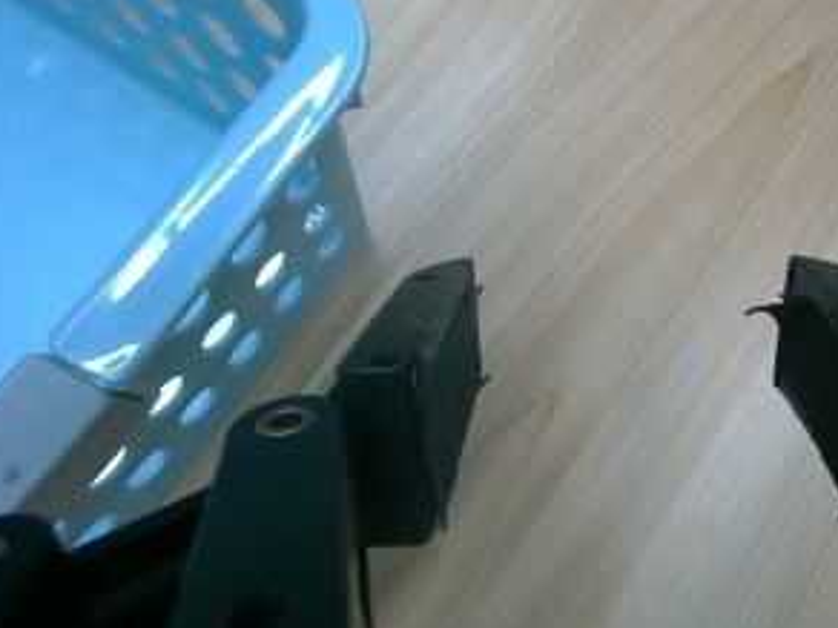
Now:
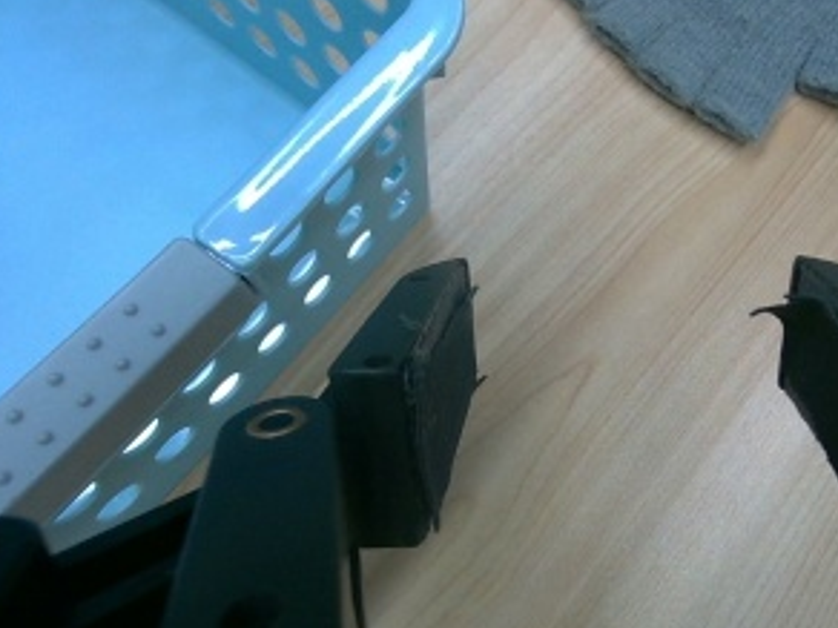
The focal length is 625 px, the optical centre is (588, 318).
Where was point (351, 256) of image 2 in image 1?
[279, 307]
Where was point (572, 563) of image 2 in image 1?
[548, 612]
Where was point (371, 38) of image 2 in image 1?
[275, 65]
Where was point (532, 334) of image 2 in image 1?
[490, 367]
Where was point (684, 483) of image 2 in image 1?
[662, 515]
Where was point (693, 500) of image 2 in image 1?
[672, 533]
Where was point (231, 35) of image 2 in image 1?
[127, 55]
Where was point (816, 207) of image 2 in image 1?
[787, 205]
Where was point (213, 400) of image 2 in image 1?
[133, 482]
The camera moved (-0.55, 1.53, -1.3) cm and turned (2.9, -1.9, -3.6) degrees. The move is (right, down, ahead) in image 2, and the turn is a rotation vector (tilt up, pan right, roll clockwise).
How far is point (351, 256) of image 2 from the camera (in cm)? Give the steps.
Match in image 1: (279, 307)
Lens distortion: small
With the camera's turn undone = (279, 307) rotated by (-2.9, 1.9, 3.6) degrees = (305, 320)
Shift in y = 320 - 256 = 64 px
Pixels from centre = 320 - 318 = 2 px
Depth = (focal length * move down - pixels from centre * move ahead) / shift = (625 * 1.53 - 2 * (-1.3)) / 64 = (956.25 - (-2.6)) / 64 = 958.85 / 64 = 15.0 cm
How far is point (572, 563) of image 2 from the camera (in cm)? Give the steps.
Match in image 1: (548, 612)
Lens distortion: small
With the camera's turn undone = (548, 612) rotated by (-2.9, 1.9, 3.6) degrees = (548, 648)
Shift in y = 648 - 563 = 85 px
Pixels from centre = 648 - 318 = 330 px
Depth = (focal length * move down - pixels from centre * move ahead) / shift = (625 * 1.53 - 330 * (-1.3)) / 85 = (956.25 - (-429)) / 85 = 1385.25 / 85 = 16.3 cm
